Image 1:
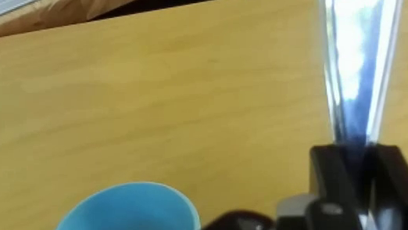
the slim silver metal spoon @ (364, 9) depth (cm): 16
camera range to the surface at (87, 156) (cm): 35
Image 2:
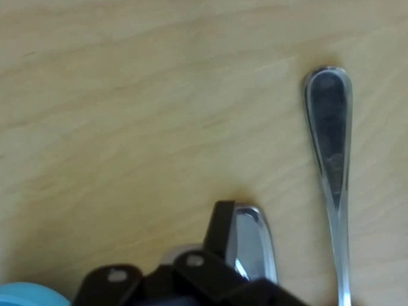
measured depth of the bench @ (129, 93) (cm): 22
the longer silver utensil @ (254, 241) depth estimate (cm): 22
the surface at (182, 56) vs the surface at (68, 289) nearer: surface at (182, 56)
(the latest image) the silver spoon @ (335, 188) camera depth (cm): 21
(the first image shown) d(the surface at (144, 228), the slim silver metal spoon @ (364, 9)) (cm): 18
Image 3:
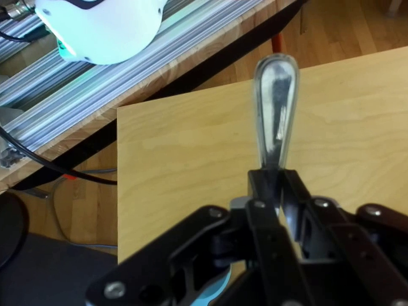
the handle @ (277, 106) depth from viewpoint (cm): 16
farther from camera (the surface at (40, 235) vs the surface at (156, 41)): surface at (40, 235)
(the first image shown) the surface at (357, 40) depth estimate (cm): 16
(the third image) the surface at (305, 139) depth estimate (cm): 40
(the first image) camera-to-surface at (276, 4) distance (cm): 45
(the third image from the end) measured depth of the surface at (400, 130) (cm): 33
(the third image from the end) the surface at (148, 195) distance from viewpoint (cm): 29
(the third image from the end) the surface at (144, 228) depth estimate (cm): 29
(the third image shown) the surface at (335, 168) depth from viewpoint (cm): 37
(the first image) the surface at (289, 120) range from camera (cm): 35
